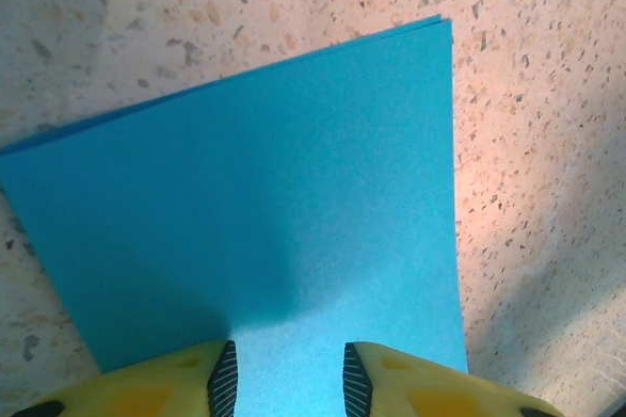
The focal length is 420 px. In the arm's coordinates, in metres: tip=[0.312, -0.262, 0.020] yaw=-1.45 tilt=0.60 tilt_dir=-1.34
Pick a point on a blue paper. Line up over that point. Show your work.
Blue paper: at (265, 208)
Spot straight below the gripper: (273, 341)
Gap right in the image: about -0.001 m
Gap up in the image: about 0.034 m
Image right, in the arm's axes = (cos(yaw), sin(yaw)) = (cos(-1.45), sin(-1.45)) = (0.121, -0.993)
Image up, in the arm's axes = (-sin(yaw), cos(yaw)) = (0.993, 0.121)
Move = gap right * image right + gap up * image up = -0.001 * (0.121, -0.993) + 0.034 * (0.993, 0.121) = (0.034, 0.005) m
Goal = tip + move = (0.312, -0.262) + (0.034, 0.005) = (0.346, -0.257) m
Distance to move = sqrt(0.034^2 + 0.005^2) = 0.034 m
Already lined up (within 0.02 m)? 0.034 >= 0.02, so no
